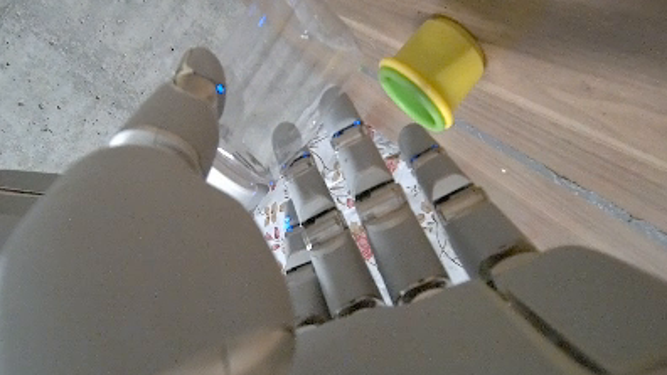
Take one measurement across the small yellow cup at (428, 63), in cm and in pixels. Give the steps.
Real size ≈ 4.2 cm
Edge pixels: (407, 42), (463, 98)
Size in pixels = √((463 - 407)² + (98 - 42)²) = 79 px
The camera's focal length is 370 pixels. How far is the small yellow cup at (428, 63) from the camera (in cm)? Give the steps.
Distance from the camera = focal length × real size / size in pixels = 370 × 4.2 / 79 = 19.7 cm
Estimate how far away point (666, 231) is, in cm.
20.4
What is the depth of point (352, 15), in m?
0.313
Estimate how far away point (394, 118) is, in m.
0.498
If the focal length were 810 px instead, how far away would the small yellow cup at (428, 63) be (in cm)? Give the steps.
Distance from the camera = focal length × real size / size in pixels = 810 × 4.2 / 79 = 43.1 cm
